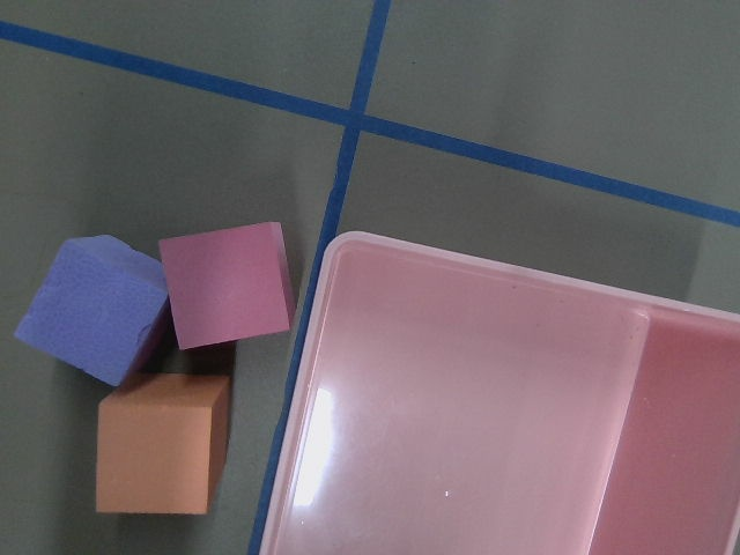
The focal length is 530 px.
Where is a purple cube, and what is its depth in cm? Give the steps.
Pixel: (96, 309)
Endpoints: (69, 363), (132, 249)
Apparent size = √((132 − 69)² + (363 − 249)²) = 130 px
Real size ≈ 7.3 cm
Depth = focal length × real size ÷ apparent size = 530 × 7.3 ÷ 130 = 29.8 cm
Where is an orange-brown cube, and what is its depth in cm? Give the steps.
Pixel: (163, 424)
Endpoints: (161, 513), (164, 373)
Apparent size = √((164 − 161)² + (513 − 373)²) = 140 px
Real size ≈ 8.2 cm
Depth = focal length × real size ÷ apparent size = 530 × 8.2 ÷ 140 = 31.0 cm
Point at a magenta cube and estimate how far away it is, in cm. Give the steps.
Pixel: (227, 274)
Endpoints: (219, 230), (238, 338)
Apparent size = √((238 − 219)² + (338 − 230)²) = 110 px
Real size ≈ 5.8 cm
Depth = focal length × real size ÷ apparent size = 530 × 5.8 ÷ 110 = 27.9 cm
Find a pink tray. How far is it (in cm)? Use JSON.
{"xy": [487, 407], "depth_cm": 36.3}
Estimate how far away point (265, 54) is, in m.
0.329
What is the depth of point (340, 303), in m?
0.347
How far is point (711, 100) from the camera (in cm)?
35.9
